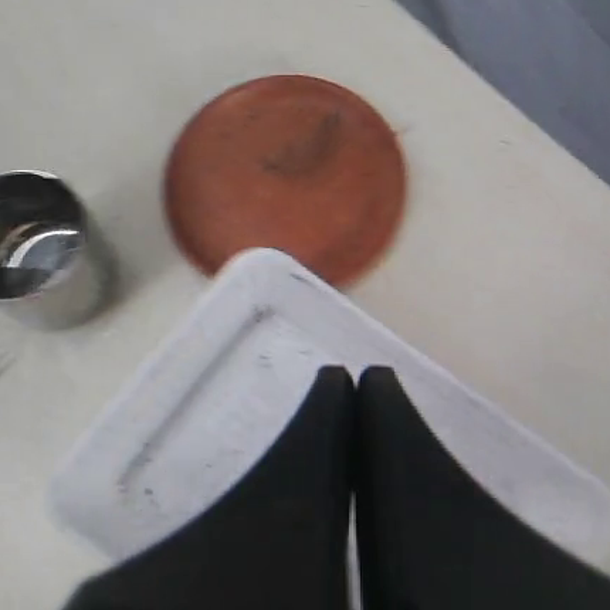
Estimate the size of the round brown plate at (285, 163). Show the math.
Actual span ~ 14.5 cm
Opposite edges: (168, 166), (405, 187)
Apparent span = sqrt((405 - 168)**2 + (187 - 166)**2) = 238 px
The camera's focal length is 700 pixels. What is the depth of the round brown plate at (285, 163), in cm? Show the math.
Distance from the camera = focal length * actual span / apparent span = 700 * 14.5 / 238 = 42.6 cm
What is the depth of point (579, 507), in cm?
39.6
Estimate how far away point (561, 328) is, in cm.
42.6
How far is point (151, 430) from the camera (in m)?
0.39
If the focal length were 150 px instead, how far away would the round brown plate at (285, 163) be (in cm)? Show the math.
Distance from the camera = focal length * actual span / apparent span = 150 * 14.5 / 238 = 9.1 cm
